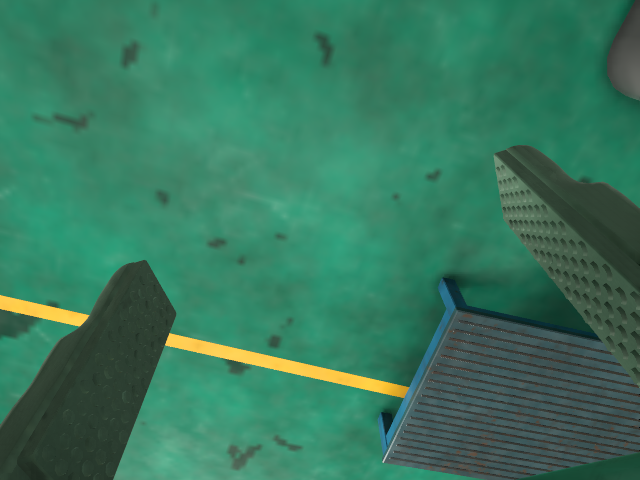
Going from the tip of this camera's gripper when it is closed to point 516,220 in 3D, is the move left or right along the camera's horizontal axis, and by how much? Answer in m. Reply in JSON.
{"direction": "right", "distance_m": 0.052}

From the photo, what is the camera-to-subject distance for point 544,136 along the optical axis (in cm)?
121.4

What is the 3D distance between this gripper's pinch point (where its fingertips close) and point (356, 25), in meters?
1.056

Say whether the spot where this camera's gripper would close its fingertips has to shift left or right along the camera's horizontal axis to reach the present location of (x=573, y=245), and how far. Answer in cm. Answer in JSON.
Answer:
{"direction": "right", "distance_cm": 4.9}

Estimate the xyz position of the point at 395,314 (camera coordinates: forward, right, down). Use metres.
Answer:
(1.461, 0.225, 0.222)

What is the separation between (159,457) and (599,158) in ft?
5.518

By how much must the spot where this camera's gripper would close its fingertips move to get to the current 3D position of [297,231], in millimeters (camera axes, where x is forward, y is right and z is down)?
(1177, -62, -23)

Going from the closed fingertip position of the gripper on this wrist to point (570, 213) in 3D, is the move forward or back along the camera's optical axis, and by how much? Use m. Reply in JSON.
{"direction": "back", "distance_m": 0.048}

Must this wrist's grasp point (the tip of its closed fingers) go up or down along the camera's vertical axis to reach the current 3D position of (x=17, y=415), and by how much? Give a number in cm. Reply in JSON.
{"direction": "down", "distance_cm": 3.5}

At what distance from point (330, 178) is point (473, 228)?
0.417 meters

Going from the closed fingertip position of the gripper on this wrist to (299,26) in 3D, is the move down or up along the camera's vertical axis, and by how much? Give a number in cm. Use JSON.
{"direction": "up", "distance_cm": 47.3}

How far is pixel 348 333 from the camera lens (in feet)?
4.891

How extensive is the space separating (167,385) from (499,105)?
127.8 cm

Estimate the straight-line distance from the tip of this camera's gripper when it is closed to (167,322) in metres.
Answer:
0.053

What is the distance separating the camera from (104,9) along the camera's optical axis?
106.0 centimetres

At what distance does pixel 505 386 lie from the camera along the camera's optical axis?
137.5 centimetres

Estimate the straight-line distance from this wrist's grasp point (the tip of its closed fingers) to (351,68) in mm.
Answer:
1061

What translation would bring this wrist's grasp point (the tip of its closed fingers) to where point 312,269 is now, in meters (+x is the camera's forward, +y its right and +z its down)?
(1.235, -0.022, 0.083)

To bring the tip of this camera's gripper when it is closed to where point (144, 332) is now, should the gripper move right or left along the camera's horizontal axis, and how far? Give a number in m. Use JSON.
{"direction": "left", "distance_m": 0.049}

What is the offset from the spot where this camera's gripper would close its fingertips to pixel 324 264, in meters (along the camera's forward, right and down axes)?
(1.228, 0.012, 0.069)
